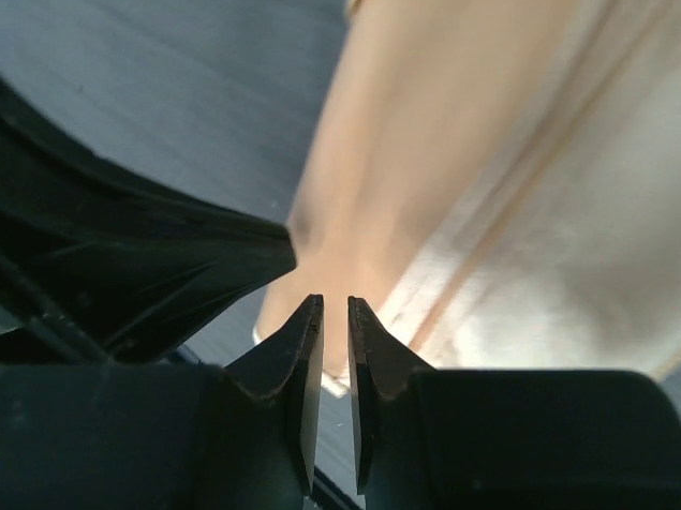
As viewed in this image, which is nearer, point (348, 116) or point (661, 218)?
point (661, 218)

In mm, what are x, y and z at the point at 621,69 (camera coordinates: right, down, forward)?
(83, -55, 122)

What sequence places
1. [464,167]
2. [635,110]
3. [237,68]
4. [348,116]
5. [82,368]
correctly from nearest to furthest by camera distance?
[82,368], [635,110], [464,167], [348,116], [237,68]

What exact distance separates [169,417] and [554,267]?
15.2cm

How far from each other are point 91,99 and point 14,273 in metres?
0.247

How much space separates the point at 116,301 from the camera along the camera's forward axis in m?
0.143

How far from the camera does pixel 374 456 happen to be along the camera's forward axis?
0.199ft

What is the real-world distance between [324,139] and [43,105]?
0.972ft

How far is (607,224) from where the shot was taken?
138 millimetres

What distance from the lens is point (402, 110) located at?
16.7cm

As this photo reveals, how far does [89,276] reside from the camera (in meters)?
0.131

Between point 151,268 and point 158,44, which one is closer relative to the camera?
point 151,268

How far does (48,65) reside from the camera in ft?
1.052

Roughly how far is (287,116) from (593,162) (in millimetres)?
132

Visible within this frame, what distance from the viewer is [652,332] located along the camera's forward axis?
0.142 m

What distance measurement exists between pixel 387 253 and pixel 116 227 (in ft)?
0.367

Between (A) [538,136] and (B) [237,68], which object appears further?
(B) [237,68]

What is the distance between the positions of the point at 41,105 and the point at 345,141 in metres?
0.313

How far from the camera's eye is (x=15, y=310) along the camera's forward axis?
111 millimetres

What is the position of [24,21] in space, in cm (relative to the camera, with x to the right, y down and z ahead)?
(-24.1, -17.8, 31.8)

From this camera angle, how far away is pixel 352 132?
0.184m

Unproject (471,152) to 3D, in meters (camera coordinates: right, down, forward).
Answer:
(0.049, -0.038, 0.156)

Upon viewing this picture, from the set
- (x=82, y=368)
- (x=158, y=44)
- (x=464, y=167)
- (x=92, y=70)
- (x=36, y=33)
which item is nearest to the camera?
(x=82, y=368)
